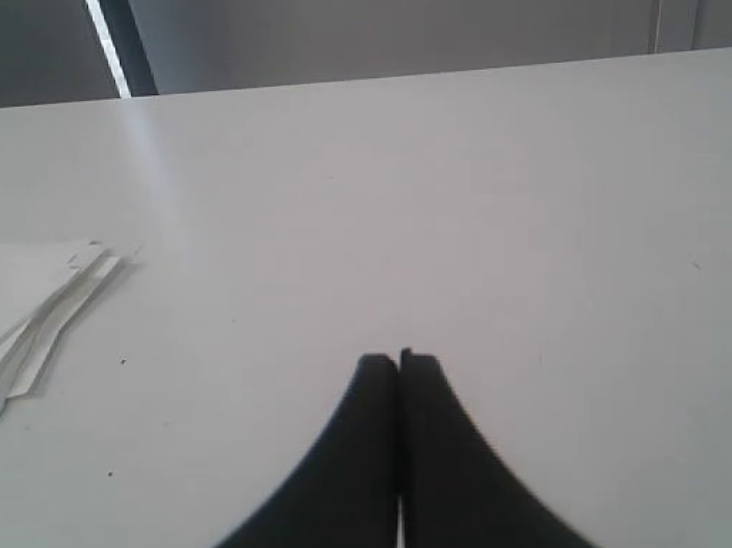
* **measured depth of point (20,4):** 0.92 m.
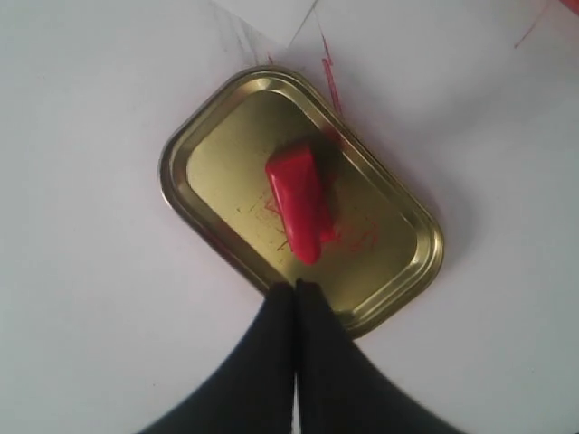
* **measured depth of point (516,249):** 0.22 m.
